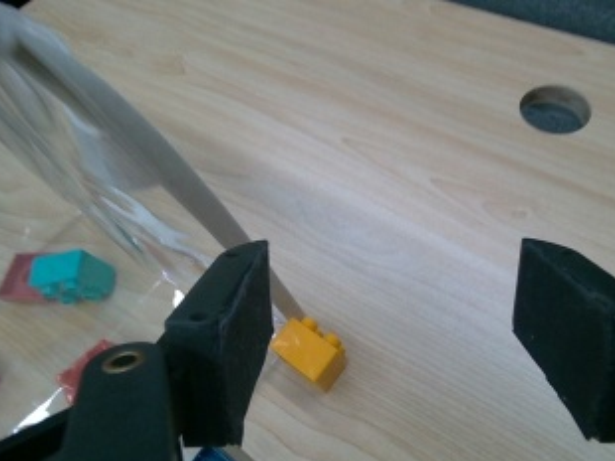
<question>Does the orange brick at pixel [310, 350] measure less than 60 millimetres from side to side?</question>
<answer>yes</answer>
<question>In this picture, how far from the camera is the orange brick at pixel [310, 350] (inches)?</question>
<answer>8.5</answer>
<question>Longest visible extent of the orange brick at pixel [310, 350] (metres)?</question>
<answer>0.038</answer>
